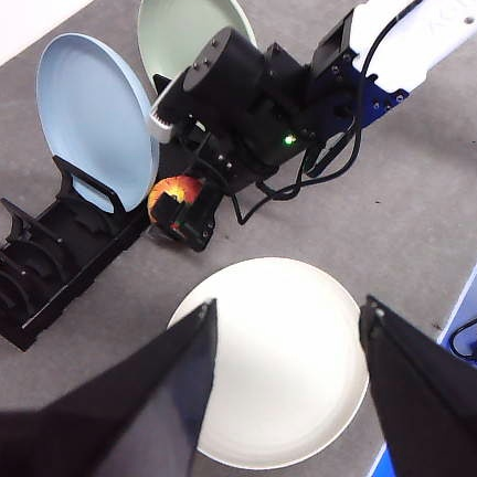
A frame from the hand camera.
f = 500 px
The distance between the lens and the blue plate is 22.1 inches.
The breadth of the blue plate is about 6.7 inches.
